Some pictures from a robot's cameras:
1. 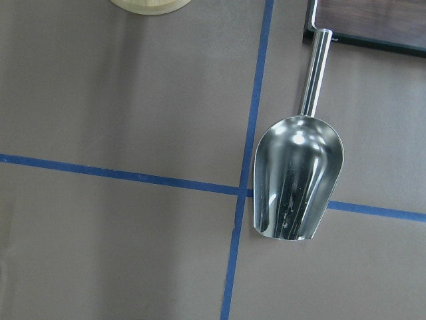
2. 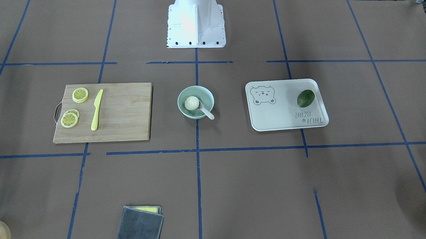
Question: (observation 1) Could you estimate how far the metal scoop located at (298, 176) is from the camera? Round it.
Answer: 0.35 metres

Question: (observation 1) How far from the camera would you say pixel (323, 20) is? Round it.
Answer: 0.38 metres

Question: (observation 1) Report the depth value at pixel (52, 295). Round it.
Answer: 0.36 metres

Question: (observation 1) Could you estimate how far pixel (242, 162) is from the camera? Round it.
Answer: 0.38 metres

